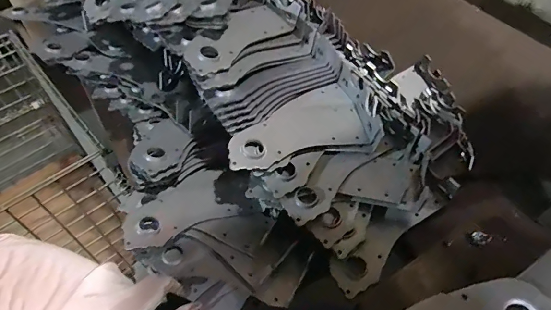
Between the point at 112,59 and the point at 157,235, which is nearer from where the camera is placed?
the point at 157,235

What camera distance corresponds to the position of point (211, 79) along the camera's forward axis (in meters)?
0.427

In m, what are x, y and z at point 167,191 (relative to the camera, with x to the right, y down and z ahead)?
(-0.136, 0.045, 0.470)

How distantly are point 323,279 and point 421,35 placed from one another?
577 mm

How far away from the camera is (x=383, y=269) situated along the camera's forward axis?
0.414 m

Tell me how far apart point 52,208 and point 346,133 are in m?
0.634

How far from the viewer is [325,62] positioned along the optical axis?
50.4 cm

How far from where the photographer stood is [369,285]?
40.4cm

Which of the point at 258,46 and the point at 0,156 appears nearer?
the point at 258,46

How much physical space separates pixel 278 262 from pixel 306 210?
2.61 inches

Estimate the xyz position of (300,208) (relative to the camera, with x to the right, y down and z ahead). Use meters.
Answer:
(0.028, 0.059, 0.419)

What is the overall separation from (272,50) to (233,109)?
4.15 inches

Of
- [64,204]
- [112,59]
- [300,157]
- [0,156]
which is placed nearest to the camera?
[300,157]

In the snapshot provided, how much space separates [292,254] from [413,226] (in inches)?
5.65

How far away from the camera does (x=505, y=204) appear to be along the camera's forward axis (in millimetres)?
461

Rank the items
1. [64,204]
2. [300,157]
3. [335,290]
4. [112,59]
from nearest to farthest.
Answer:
1. [335,290]
2. [300,157]
3. [112,59]
4. [64,204]

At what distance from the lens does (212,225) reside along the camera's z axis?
0.452 meters

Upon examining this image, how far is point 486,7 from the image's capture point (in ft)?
4.095

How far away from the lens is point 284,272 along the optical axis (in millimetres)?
419

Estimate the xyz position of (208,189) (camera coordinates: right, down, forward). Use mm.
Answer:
(-86, 44, 481)

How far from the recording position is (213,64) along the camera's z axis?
433mm

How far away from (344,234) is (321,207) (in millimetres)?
39

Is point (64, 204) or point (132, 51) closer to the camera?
point (132, 51)
